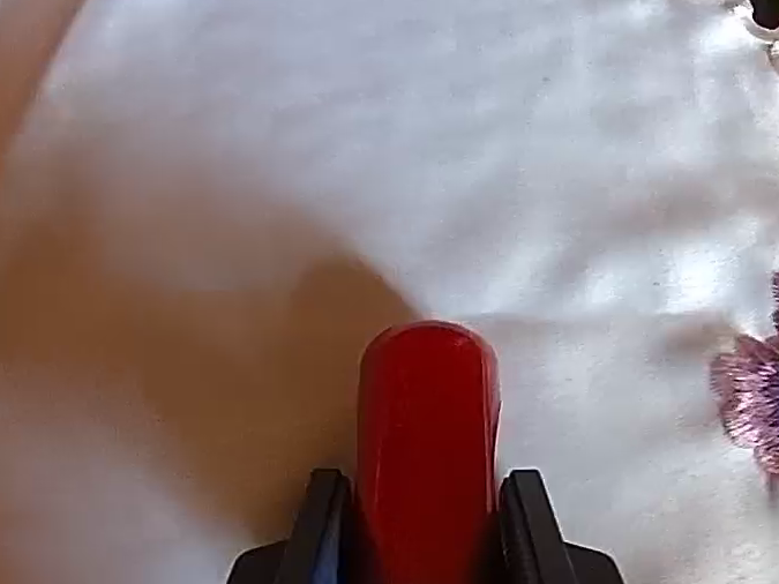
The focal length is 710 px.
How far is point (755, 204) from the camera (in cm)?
16.4
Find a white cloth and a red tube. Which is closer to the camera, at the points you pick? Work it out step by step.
White cloth: at (324, 50), depth ≈ 17.1 cm
Red tube: at (428, 511), depth ≈ 10.9 cm
Compare the depths: 10.9 < 17.1
Closer to the camera: red tube
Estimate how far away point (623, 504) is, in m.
0.132
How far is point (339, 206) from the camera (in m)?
0.154
